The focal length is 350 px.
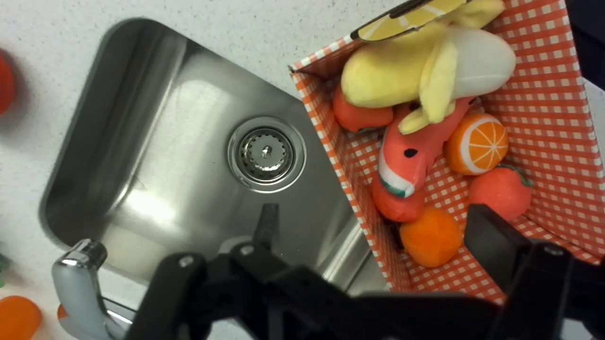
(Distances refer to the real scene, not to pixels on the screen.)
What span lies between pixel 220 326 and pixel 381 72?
34.3cm

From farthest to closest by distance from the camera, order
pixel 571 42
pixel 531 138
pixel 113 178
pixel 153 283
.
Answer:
1. pixel 113 178
2. pixel 531 138
3. pixel 571 42
4. pixel 153 283

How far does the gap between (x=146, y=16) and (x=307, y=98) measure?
0.619ft

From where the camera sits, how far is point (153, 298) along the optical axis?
0.301 ft

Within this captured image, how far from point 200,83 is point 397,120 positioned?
297 millimetres

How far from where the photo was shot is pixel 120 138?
0.470 meters

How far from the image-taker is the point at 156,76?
45.2cm

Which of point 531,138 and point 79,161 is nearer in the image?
point 531,138

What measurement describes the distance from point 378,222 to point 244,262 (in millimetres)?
223

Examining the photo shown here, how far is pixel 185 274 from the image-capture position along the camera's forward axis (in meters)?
0.101

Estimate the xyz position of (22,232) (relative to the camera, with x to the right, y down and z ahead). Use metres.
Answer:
(-0.304, 0.066, 0.375)

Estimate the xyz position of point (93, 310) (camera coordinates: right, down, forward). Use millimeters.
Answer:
(-147, 98, 241)

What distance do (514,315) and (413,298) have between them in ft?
0.080

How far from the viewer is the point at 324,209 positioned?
0.537 m

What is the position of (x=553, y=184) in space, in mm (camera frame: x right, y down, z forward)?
(211, 12, 295)

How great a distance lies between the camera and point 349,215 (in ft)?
1.750

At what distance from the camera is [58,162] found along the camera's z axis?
0.361m

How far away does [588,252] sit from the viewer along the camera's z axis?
29.5 cm

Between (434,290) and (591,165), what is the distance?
16.5 cm

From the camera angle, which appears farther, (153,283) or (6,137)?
(6,137)

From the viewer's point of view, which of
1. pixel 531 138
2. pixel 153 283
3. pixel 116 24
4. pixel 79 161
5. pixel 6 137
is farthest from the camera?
pixel 79 161

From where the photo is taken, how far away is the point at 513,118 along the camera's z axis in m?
0.303

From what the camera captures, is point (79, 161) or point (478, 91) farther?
point (79, 161)
